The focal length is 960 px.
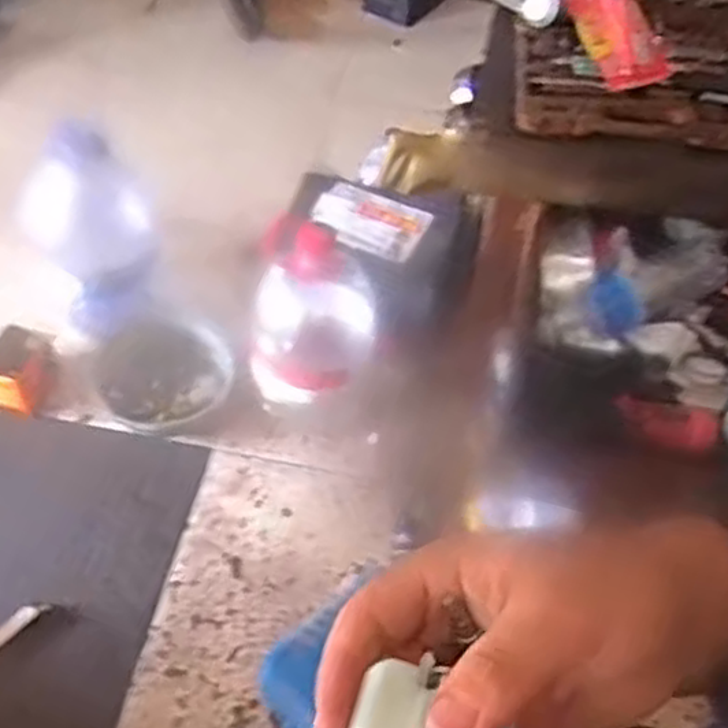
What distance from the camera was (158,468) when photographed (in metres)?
1.755

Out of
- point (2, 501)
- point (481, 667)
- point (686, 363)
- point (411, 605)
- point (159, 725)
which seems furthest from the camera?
point (2, 501)

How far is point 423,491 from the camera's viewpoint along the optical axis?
1850mm

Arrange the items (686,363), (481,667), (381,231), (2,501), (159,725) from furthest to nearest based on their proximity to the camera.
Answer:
1. (381,231)
2. (2,501)
3. (159,725)
4. (686,363)
5. (481,667)

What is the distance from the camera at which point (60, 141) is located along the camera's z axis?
74.29 inches

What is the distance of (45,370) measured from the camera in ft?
6.027

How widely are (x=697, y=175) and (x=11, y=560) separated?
1.220m

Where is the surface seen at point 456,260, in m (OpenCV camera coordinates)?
(0.166, -0.187, 1.785)

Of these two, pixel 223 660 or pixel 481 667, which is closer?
pixel 481 667

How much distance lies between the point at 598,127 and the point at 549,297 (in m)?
0.190

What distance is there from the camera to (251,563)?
1.654m

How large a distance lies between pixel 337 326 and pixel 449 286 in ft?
0.736

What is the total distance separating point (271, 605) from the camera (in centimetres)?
160.4

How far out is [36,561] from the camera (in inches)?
63.26

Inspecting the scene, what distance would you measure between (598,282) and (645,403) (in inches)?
6.19

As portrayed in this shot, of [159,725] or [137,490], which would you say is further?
[137,490]

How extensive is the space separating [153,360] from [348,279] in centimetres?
43.9

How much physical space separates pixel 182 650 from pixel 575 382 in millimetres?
858

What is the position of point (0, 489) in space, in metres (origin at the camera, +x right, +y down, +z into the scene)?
(-0.644, 0.222, 1.640)

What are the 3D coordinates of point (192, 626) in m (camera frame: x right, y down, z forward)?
(-0.290, 0.443, 1.571)

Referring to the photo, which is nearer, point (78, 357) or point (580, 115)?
point (580, 115)

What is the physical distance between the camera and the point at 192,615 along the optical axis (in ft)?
5.203

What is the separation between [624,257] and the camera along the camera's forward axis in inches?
44.28
